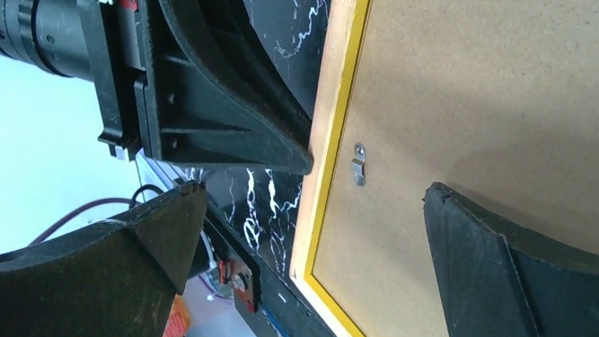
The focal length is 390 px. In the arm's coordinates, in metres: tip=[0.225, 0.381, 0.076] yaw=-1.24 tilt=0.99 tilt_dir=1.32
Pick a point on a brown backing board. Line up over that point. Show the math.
Brown backing board: pixel (531, 100)
Where the gripper would land: (398, 156)
Error right in the image ≈ 0.051 m
Error up in the image ≈ 0.037 m
Image right, in the arm's axes = (cos(yaw), sin(yaw)) = (cos(-1.24), sin(-1.24)) = (0.325, -0.946)
Image up, in the arm's axes = (-sin(yaw), cos(yaw)) = (0.946, 0.325)
Move = error right * image right + error up * image up = 0.051 * (0.325, -0.946) + 0.037 * (0.946, 0.325) = (0.052, -0.036) m
Goal = tip + move = (0.225, 0.381) + (0.052, -0.036) = (0.277, 0.345) m
Distance to move = sqrt(0.052^2 + (-0.036)^2) = 0.063 m
Already lined up (within 0.02 m)? 0.063 >= 0.02, so no
